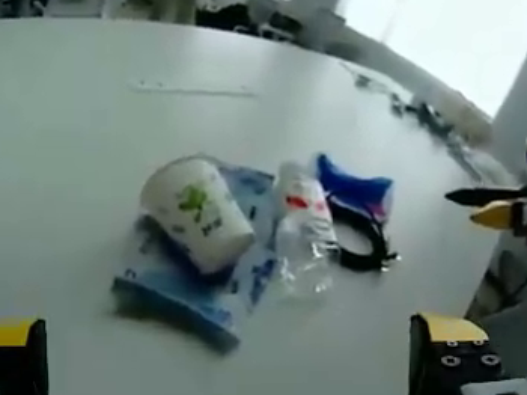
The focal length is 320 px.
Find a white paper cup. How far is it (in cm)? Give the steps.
Pixel: (185, 198)
Edges: (162, 168), (240, 256)
Size in the image = sqrt((240 - 162)^2 + (256 - 168)^2) = 118 px
Real size ≈ 9.3 cm
Distance = focal length * real size / size in the image = 320 * 9.3 / 118 = 25.2 cm
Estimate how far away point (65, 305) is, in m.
0.210
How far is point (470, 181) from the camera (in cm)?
77.1
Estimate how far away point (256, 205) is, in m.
0.354
